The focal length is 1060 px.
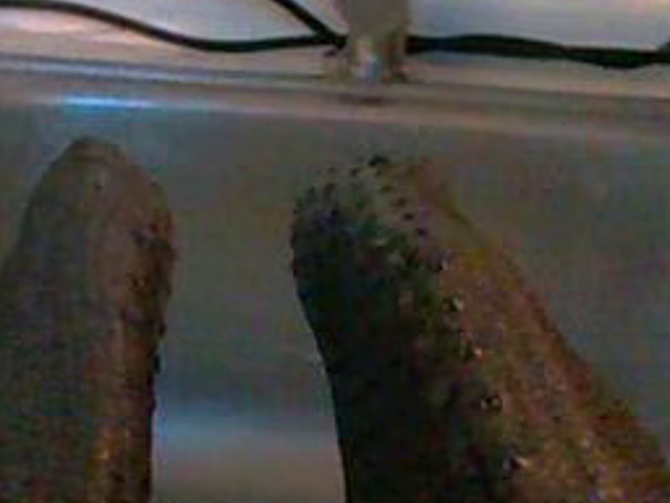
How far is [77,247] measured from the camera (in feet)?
0.252

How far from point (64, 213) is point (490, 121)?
0.393 m

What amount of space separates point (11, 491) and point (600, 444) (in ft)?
0.115

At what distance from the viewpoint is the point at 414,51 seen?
0.527m

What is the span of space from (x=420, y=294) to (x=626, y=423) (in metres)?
0.016

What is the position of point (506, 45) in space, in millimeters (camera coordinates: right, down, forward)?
(84, -104, 535)

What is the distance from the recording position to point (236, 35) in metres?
0.509

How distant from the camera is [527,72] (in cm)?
52.4

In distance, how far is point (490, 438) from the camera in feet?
0.224

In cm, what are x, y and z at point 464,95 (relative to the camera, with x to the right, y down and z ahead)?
(5.6, -7.0, 47.3)

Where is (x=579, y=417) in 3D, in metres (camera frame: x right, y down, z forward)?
(0.015, 0.010, 0.069)

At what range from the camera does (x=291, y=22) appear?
51.2 cm

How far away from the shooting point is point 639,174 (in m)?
0.468

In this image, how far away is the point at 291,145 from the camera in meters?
0.451

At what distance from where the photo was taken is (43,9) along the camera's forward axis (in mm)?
502
